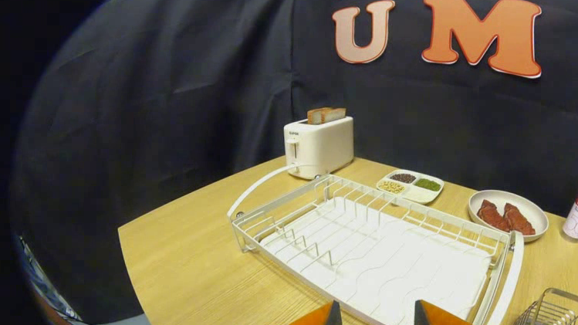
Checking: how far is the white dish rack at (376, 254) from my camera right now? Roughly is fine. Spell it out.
Thirty-five centimetres.

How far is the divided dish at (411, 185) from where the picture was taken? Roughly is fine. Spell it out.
Fifty-six centimetres.

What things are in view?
Dish rack, toaster with bread, divided dish, bowl of food, wire rack or basket, table, black cloth, orange letters, gripper tips.

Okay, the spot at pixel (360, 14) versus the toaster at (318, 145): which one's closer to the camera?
The toaster at (318, 145).

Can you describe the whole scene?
An empty white dish rack stands on a light wooden table, with orange gripper tips showing at the bottom edge of the view. Behind it are a white toaster holding bread, a divided dish with small portions of food, and a bowl with two reddish-brown pieces that look like meat. A black cloth hangs in the background with large orange letters on it.

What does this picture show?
A white dish rack sits on a light wooden table with a toaster and dishes of food behind it, in front of a dark cloth backdrop.

